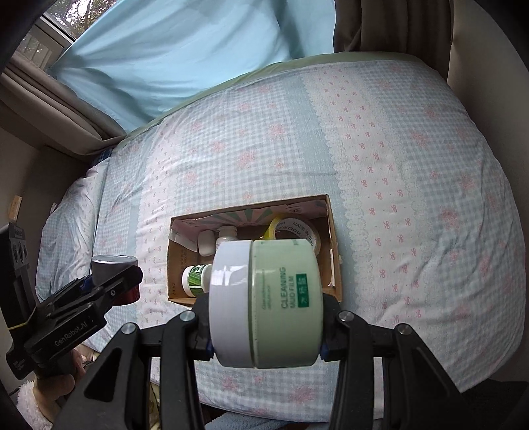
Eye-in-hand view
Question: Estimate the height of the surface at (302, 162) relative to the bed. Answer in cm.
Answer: about 0cm

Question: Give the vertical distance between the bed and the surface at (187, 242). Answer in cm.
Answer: about 5cm

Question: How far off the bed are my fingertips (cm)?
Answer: about 26cm

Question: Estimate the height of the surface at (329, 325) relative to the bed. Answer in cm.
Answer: about 30cm

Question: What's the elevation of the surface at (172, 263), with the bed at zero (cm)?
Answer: about 9cm

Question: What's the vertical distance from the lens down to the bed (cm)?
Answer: about 39cm

